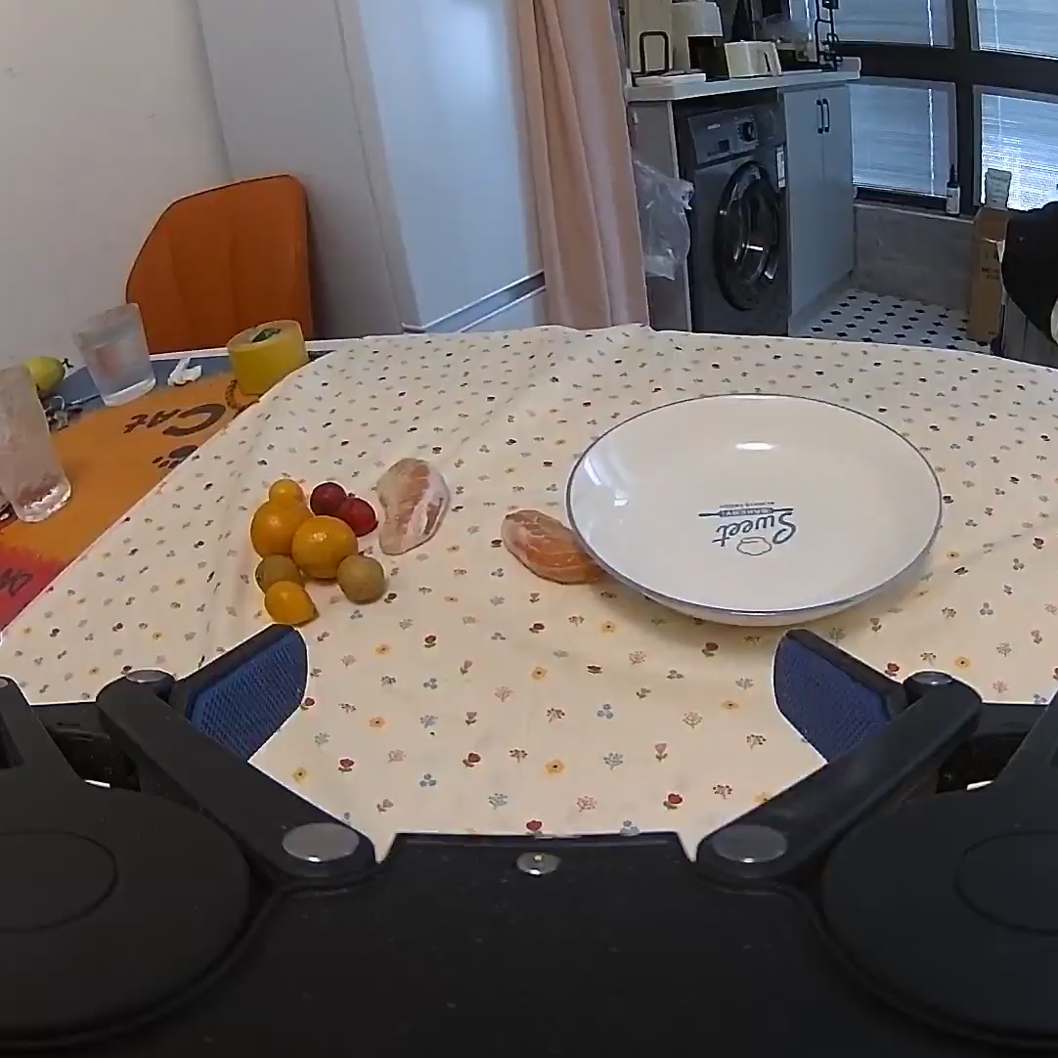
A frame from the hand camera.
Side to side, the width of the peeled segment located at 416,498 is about 4.4 centimetres.
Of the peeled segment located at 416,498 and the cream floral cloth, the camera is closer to the cream floral cloth.
